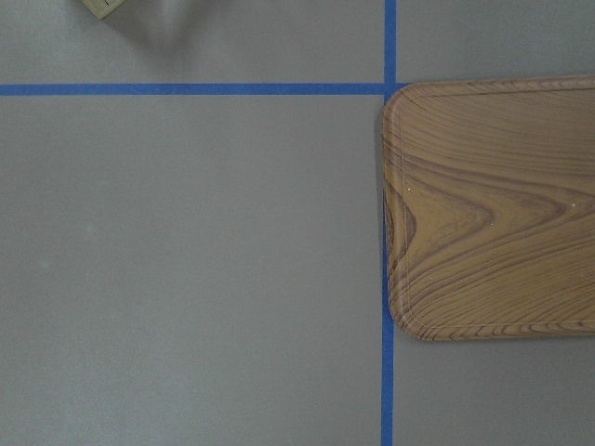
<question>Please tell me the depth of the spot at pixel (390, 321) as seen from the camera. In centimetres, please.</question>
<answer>37.4 cm</answer>
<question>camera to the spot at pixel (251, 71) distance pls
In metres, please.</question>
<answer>0.380 m</answer>
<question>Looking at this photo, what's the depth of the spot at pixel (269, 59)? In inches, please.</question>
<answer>14.9 in</answer>
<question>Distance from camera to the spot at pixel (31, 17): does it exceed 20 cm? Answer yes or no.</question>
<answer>yes</answer>
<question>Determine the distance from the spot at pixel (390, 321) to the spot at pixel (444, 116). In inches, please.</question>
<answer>7.1 in</answer>
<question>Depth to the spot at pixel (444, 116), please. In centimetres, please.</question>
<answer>36.1 cm</answer>
